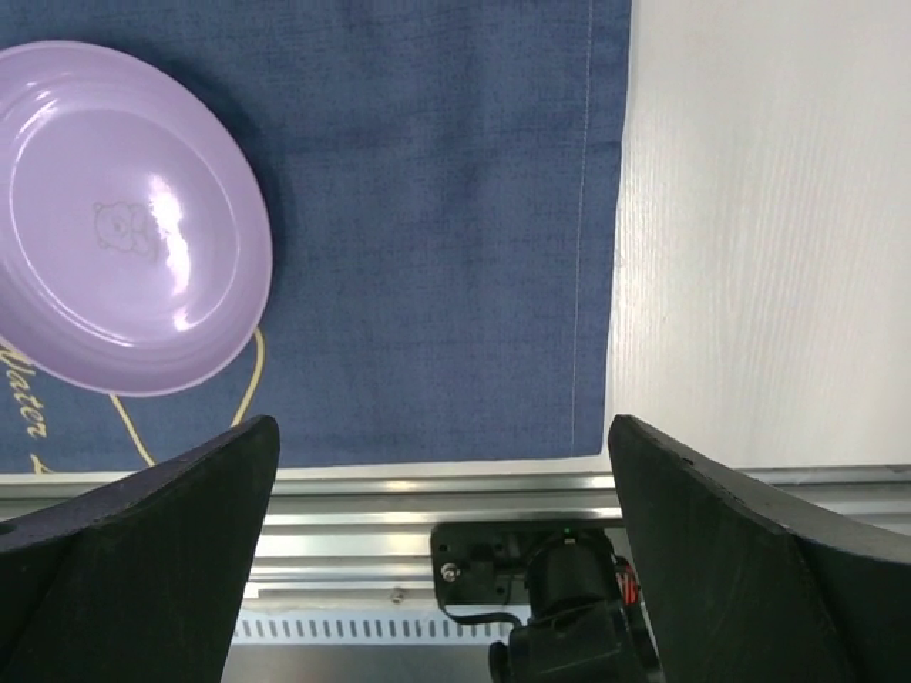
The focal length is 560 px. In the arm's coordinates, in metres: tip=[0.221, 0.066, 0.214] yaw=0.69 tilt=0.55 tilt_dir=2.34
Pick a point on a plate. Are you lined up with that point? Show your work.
Plate: pixel (137, 238)
Going straight down, the gripper lands at: (461, 276)
Gap right in the picture ~ -0.197 m
Gap up in the picture ~ 0.021 m
Picture right, in the arm's axes = (cos(yaw), sin(yaw)) = (cos(0.69), sin(0.69)) = (0.771, 0.637)
Picture up, in the arm's axes = (-sin(yaw), cos(yaw)) = (-0.637, 0.771)
Move = gap right * picture right + gap up * picture up = -0.197 * (0.771, 0.637) + 0.021 * (-0.637, 0.771) = (-0.165, -0.109) m
Target = tip + move = (0.221, 0.066) + (-0.165, -0.109) = (0.056, -0.043) m
Distance to move = sqrt((-0.165)**2 + (-0.109)**2) = 0.198 m
Lined up (within 0.02 m)? 0.198 >= 0.02, so no
